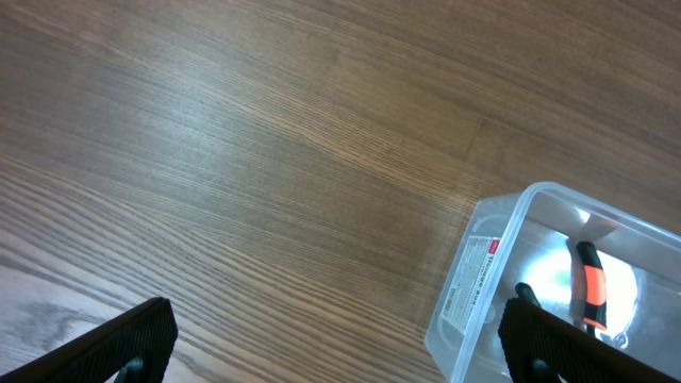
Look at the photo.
- Please tell me the depth of the spot at column 418, row 161 as seen from the camera. Roughly is fine.
- 35 centimeters.
- How far is the spot at column 180, row 277 from where the picture was taken? Roughly is fine.
- 32 centimeters.
- Let me know the depth of the spot at column 388, row 237. Roughly is fine.
- 34 centimeters.
- What's the distance between the spot at column 383, row 102 and the spot at column 180, row 277? Roughly is fine.
- 26 centimeters.
- The spot at column 383, row 102: less than 20 centimeters from camera? Answer yes or no.
- No.
- Checking: how far is the spot at column 418, row 161 from the spot at column 388, row 237? Roughly is fine.
- 8 centimeters.
